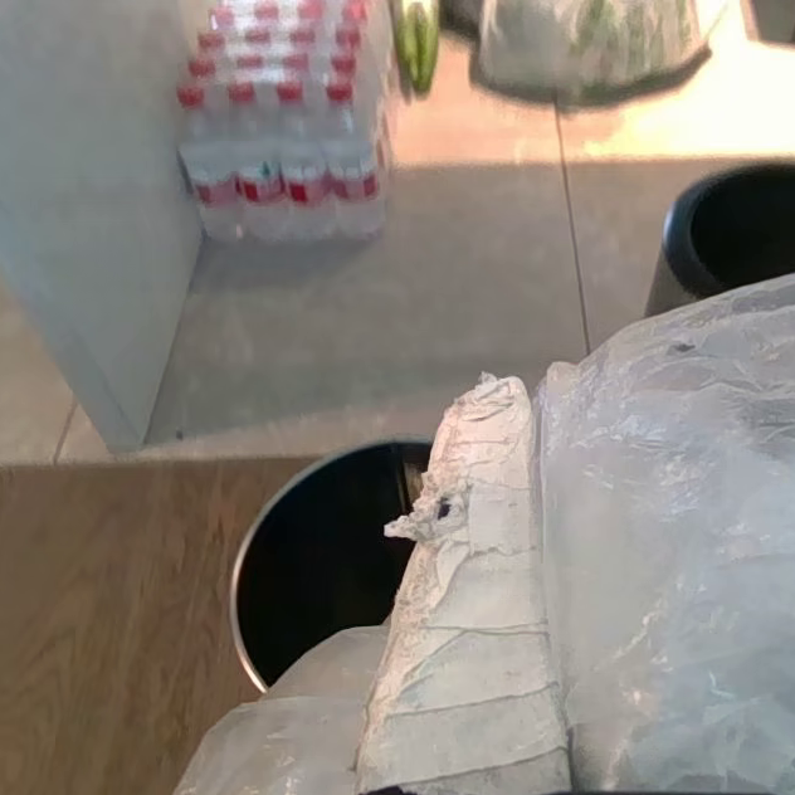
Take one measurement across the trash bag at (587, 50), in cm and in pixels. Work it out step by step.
True size ~ 36.0 cm
Endpoints: (478, 50), (703, 50)
Size in pixels = 703 - 478 = 225 px
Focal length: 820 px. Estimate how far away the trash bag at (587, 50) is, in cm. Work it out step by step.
Depth = focal length * true size / size in pixels = 820 * 36.0 / 225 = 131.2 cm
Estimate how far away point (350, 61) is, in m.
1.019
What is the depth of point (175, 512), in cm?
87.2
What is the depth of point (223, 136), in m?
1.014
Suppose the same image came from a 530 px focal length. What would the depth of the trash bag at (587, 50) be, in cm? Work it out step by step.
Depth = focal length * true size / size in pixels = 530 * 36.0 / 225 = 84.8 cm
